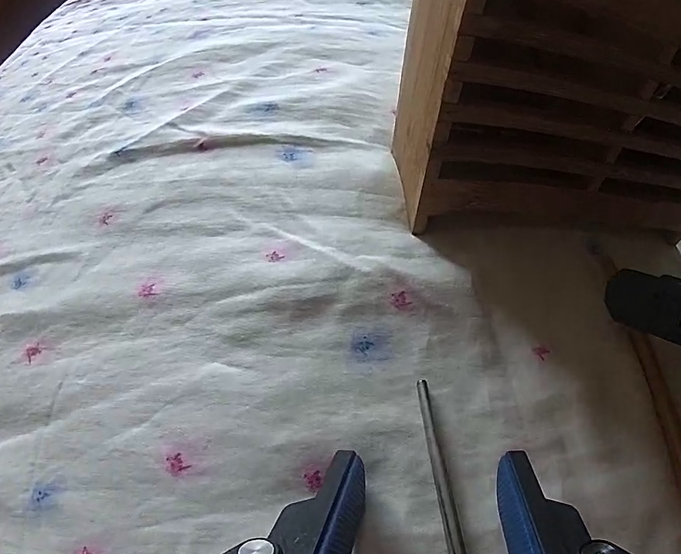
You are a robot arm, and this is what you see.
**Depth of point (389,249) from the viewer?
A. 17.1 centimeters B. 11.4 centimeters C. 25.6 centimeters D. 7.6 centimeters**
A.

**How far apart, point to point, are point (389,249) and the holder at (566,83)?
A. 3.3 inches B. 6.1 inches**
A.

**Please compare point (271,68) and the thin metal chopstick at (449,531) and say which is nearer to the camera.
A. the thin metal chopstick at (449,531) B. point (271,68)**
A.

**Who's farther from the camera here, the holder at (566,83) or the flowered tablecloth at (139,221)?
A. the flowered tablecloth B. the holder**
A.

